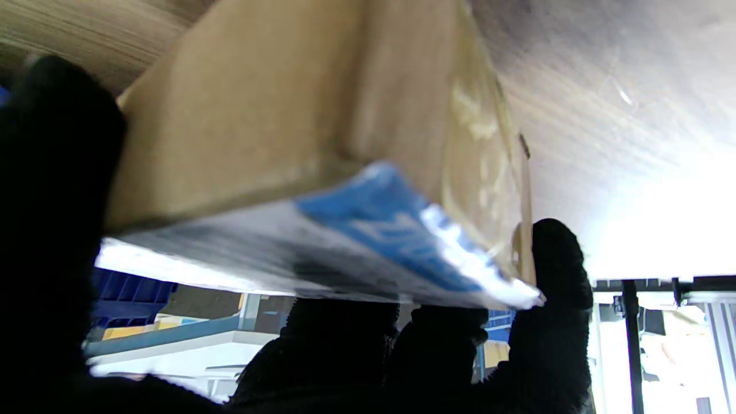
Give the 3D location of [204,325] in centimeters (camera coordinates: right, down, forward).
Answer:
(-19.9, 15.1, 41.9)

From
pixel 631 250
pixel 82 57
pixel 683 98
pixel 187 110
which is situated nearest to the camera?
pixel 187 110

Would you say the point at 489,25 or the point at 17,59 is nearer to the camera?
the point at 489,25

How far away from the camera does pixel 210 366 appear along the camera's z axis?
17.23 inches

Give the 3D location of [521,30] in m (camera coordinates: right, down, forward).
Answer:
(0.058, -0.063, 0.108)

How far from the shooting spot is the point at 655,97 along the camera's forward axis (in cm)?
12.5

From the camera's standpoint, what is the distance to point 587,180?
193mm

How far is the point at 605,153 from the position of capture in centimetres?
16.5

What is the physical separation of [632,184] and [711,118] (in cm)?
6.6

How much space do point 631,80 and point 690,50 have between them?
0.058 ft

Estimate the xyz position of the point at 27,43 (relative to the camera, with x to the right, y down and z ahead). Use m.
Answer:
(-0.162, -0.084, 0.152)

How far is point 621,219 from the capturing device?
0.240m

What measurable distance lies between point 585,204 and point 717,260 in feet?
0.667

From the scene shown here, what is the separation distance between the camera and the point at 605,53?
11.1 centimetres

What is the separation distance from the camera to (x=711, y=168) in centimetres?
16.3

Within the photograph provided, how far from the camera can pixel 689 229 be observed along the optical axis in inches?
9.43

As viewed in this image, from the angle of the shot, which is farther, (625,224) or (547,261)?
(625,224)

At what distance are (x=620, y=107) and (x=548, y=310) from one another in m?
0.100

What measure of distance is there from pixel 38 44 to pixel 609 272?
56.3 cm

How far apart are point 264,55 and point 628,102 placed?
0.156 meters

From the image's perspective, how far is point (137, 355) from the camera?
40.0 cm

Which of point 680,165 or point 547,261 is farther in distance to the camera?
point 680,165

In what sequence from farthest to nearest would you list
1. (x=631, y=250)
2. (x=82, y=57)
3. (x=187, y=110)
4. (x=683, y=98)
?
1. (x=631, y=250)
2. (x=82, y=57)
3. (x=683, y=98)
4. (x=187, y=110)
